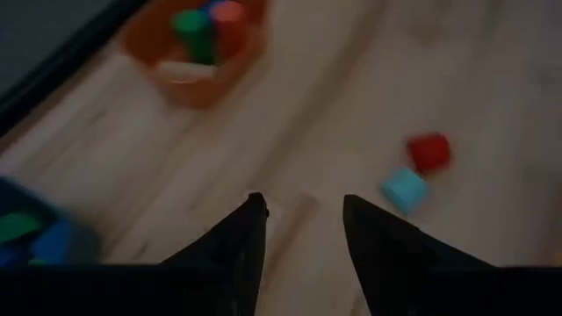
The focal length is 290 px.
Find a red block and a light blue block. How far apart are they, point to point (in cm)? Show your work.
Red block: at (428, 146), depth ≈ 27.8 cm
Light blue block: at (405, 188), depth ≈ 26.2 cm
Gap across the image ≈ 4.9 cm
Depth gap = 27.8 - 26.2 = 1.6 cm
Distance = sqrt(gap across the image^2 + depth gap^2) = sqrt(4.9^2 + 1.6^2) = 5.2 cm
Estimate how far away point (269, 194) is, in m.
0.28
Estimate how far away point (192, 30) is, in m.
0.27
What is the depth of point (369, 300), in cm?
8.5
